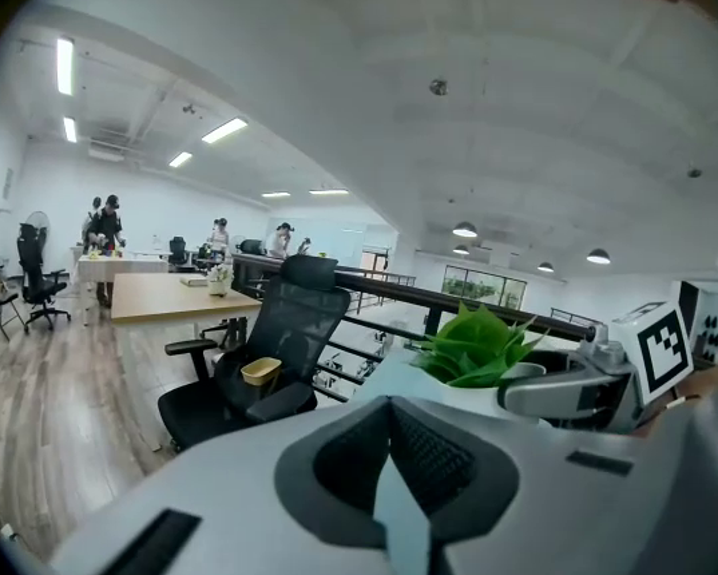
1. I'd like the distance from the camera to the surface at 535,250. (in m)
roughly 5.265 m
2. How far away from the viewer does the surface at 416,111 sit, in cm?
roughly 251.2 cm
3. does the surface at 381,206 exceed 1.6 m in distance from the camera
yes
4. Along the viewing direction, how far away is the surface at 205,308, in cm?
roughly 91.4 cm
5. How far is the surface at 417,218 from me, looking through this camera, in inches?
roughly 230.9 in
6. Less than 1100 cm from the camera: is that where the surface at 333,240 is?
yes
